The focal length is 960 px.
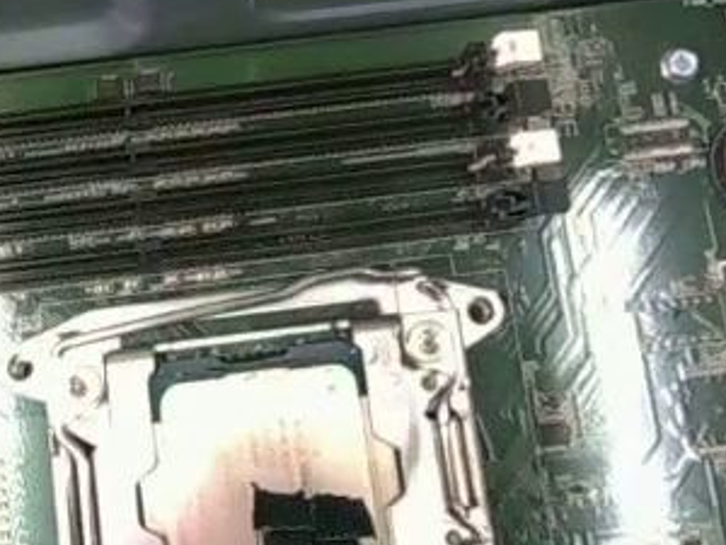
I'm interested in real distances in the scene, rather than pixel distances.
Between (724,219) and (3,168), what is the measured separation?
0.15 m

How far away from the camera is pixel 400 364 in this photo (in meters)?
0.20

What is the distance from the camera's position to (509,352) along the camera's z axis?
0.675 ft

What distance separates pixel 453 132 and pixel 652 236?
0.05m

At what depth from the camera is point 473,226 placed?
0.21 metres

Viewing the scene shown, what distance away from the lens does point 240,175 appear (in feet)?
0.66

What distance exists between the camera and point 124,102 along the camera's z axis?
19.9cm

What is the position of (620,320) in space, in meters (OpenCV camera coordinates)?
(0.053, 0.009, 0.209)

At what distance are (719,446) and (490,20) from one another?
0.329 ft

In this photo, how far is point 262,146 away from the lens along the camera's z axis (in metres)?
0.20

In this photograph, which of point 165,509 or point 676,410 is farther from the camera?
point 676,410

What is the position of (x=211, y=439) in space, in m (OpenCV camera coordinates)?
(-0.030, 0.032, 0.189)

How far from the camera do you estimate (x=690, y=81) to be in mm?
216

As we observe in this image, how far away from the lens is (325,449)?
7.55 inches

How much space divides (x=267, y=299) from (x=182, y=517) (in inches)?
1.79

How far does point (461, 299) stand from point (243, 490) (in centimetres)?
5.9

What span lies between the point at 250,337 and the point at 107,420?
33mm

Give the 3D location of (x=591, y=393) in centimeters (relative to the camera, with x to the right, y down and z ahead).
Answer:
(4.6, 2.4, 20.7)

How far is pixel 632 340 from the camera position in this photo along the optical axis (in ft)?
0.69
